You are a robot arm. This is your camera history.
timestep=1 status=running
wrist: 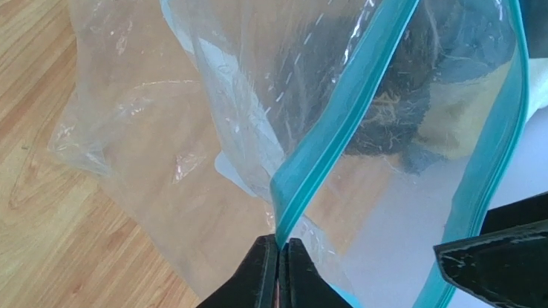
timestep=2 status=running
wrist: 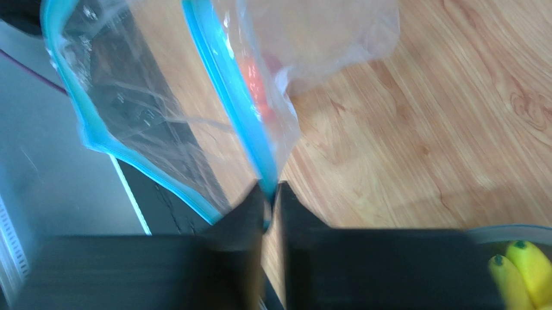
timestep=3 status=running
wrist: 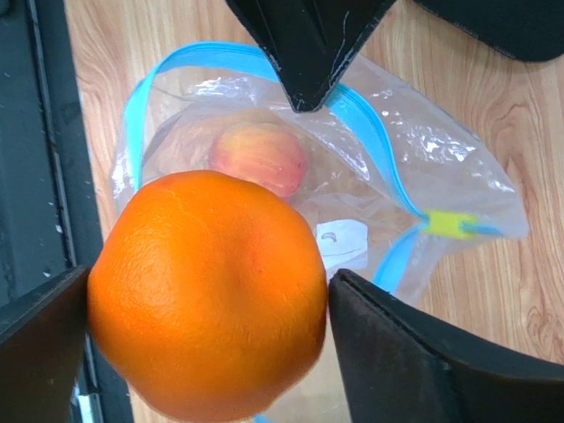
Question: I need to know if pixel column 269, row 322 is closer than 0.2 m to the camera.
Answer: Yep.

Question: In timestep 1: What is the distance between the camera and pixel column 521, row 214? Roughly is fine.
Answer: Around 0.20 m.

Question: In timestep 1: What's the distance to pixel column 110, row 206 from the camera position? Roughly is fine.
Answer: Around 0.39 m.

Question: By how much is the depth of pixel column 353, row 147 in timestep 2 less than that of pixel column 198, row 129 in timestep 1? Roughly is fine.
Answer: 0.09 m.

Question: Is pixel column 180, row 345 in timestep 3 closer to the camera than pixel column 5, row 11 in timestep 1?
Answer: Yep.

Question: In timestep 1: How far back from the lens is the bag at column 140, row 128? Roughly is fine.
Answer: Around 0.39 m.

